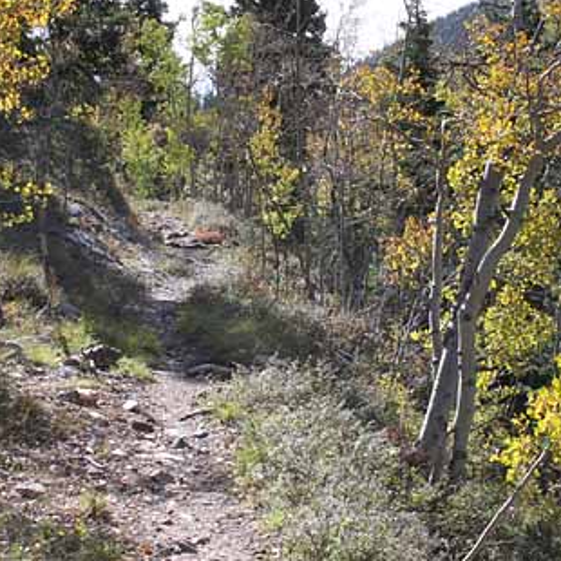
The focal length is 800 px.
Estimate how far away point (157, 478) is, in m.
7.78
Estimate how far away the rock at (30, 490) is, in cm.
658.0
